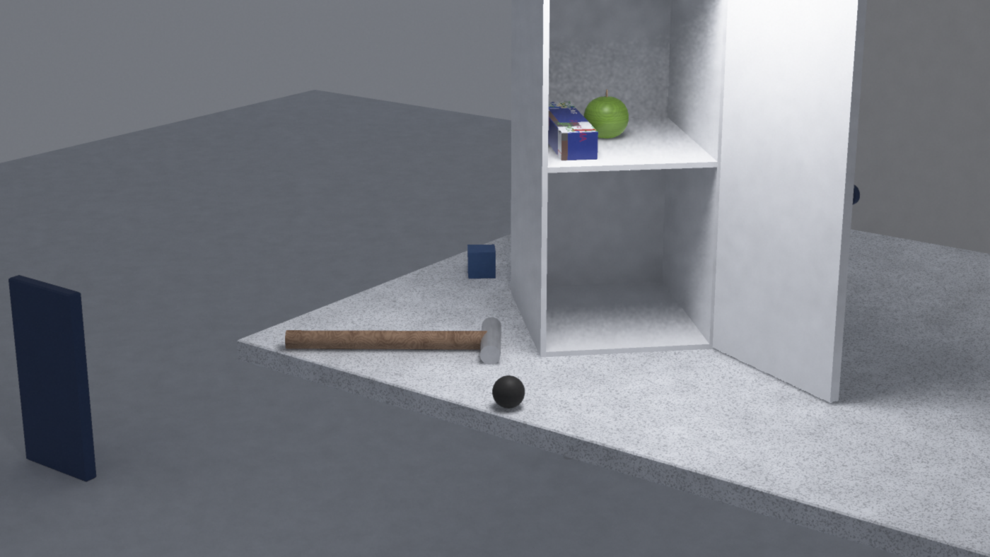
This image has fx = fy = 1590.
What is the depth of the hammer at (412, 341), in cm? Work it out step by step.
Actual size ≈ 28.6 cm
Opposite edges: (285, 341), (501, 341)
Size in pixels = 501 - 285 = 216 px
Depth = focal length × actual size / size in pixels = 1590 × 28.6 / 216 = 210.5 cm
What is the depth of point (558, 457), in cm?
399.6
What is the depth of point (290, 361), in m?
2.101
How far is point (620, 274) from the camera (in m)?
2.359
